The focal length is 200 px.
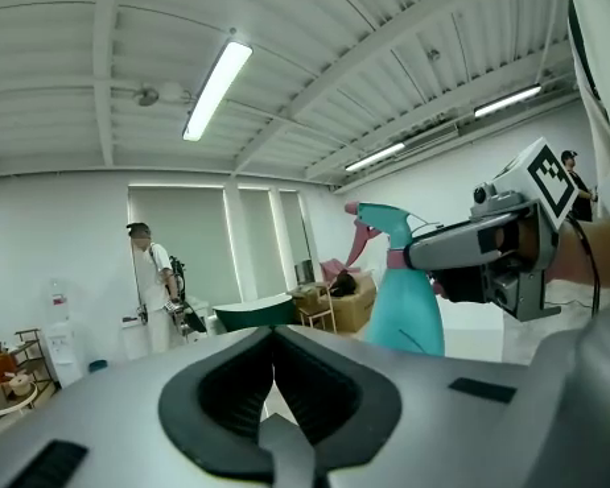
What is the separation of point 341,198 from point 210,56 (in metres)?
4.621

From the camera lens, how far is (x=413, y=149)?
357.5 centimetres

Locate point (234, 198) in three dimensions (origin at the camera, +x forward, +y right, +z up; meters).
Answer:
(3.154, -1.182, 0.776)

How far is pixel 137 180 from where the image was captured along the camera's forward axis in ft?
6.704

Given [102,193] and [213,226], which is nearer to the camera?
[102,193]

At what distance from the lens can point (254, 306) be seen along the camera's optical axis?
2561mm

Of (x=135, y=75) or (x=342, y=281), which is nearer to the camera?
(x=135, y=75)

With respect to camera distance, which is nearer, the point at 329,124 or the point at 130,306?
the point at 130,306

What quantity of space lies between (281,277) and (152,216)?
2415 millimetres

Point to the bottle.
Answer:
[403,300]

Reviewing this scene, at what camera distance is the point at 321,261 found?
4.455 meters

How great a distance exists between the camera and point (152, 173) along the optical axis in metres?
2.204

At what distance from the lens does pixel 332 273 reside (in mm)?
4214

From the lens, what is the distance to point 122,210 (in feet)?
6.115

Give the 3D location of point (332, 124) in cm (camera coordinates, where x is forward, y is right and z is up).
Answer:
(258.5, 43.4, 168.4)

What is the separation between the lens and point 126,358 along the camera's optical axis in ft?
5.354

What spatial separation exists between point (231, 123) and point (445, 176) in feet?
13.624

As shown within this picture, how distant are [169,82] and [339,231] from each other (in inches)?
183.01
